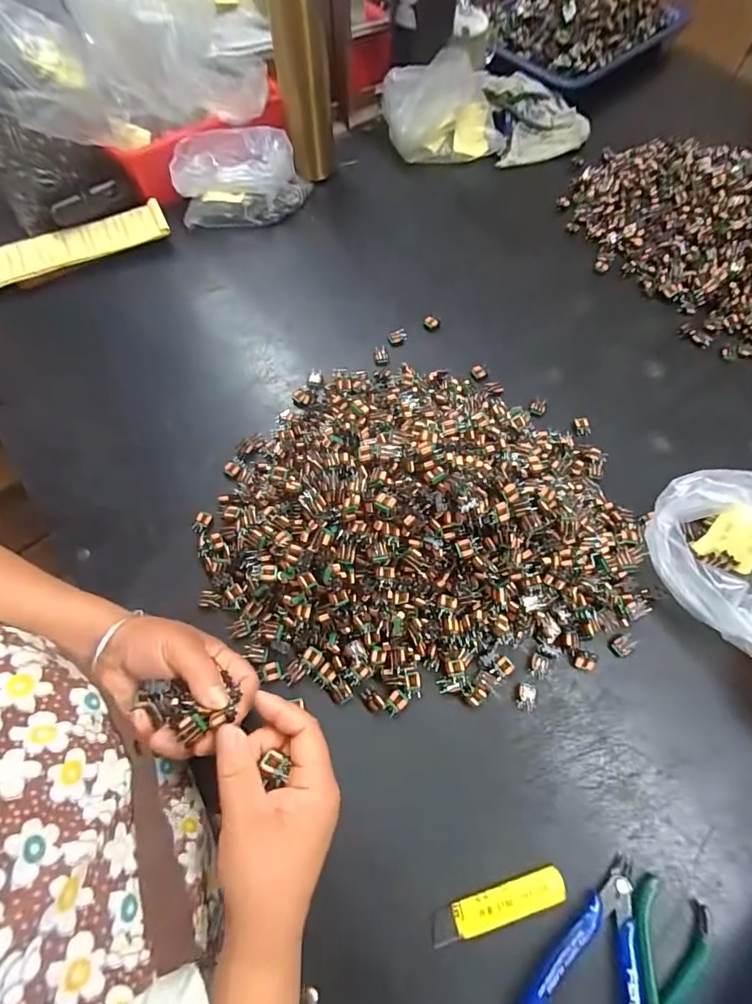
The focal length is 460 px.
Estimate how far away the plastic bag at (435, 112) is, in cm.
67.0
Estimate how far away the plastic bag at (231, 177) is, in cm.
60.1
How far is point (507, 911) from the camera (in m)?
0.320
